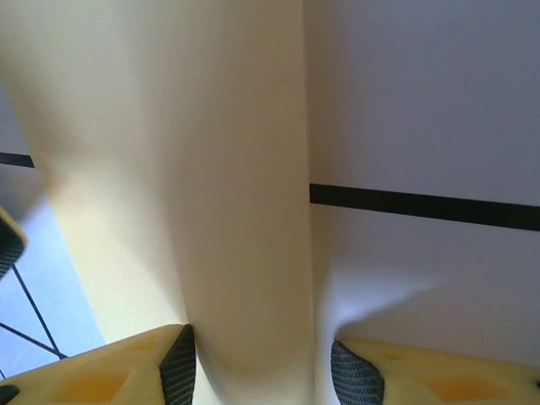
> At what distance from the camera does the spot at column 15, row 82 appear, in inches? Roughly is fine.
Along the camera's viewing axis, the spot at column 15, row 82 is 3 inches out.
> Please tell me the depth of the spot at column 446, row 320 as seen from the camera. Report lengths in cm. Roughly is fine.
The depth of the spot at column 446, row 320 is 6 centimeters.
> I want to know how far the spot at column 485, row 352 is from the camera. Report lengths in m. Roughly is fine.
The camera is separated from the spot at column 485, row 352 by 0.06 meters.
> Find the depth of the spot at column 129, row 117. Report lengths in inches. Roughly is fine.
From the lens, the spot at column 129, row 117 is about 3 inches away.
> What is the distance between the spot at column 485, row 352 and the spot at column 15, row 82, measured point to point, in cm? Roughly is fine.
The real-world distance between the spot at column 485, row 352 and the spot at column 15, row 82 is approximately 10 centimeters.
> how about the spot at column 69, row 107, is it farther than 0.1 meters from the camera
Nope.
